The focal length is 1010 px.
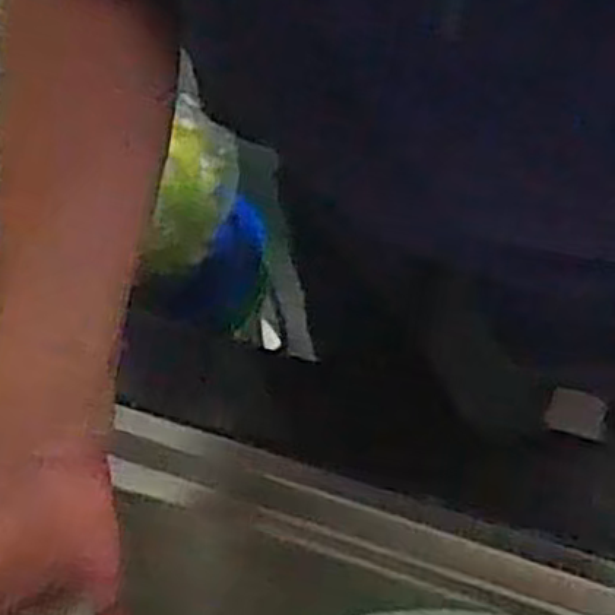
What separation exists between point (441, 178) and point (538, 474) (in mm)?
197

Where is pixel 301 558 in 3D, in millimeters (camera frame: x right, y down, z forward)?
(-4, 175, 702)

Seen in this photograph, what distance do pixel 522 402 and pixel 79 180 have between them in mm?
230

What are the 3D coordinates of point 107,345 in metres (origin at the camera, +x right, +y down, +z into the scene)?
(-0.085, 0.016, 0.427)

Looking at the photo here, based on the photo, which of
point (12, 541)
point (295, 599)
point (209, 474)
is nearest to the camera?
point (12, 541)

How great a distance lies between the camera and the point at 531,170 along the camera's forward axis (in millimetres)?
317

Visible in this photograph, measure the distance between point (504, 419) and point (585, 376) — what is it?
4.6 centimetres

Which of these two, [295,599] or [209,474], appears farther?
[295,599]

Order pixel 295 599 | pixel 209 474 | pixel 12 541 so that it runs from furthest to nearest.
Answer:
pixel 295 599
pixel 209 474
pixel 12 541

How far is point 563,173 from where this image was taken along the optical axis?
31.2 cm

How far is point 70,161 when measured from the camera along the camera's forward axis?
0.416m

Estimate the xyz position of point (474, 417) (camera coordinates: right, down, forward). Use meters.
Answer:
(0.079, 0.052, 0.475)

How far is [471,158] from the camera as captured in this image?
32.8 centimetres

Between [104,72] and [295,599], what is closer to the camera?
[104,72]

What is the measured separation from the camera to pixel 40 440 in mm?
403

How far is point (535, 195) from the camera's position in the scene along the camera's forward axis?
1.074 feet

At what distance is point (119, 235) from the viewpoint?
0.423 m

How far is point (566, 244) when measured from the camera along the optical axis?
35.2 centimetres

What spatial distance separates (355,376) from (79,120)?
0.212m

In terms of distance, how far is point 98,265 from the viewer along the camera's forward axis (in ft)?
1.379

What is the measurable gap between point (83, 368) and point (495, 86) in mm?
210

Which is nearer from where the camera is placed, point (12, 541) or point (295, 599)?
point (12, 541)
